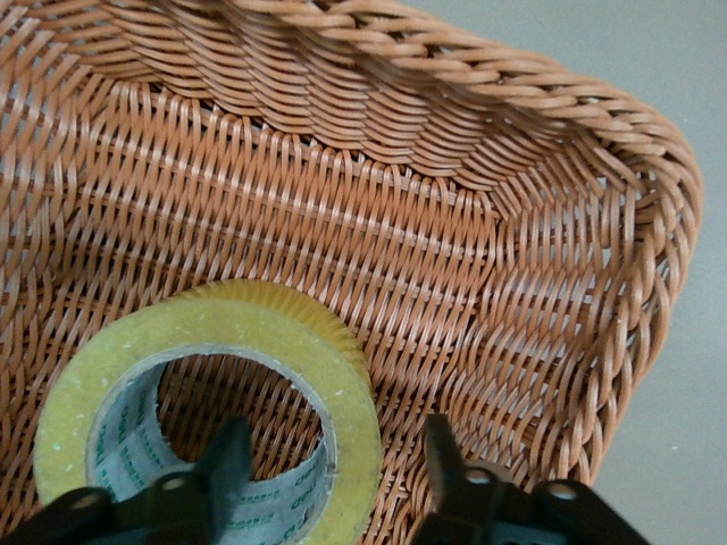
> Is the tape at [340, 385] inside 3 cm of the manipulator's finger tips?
No.
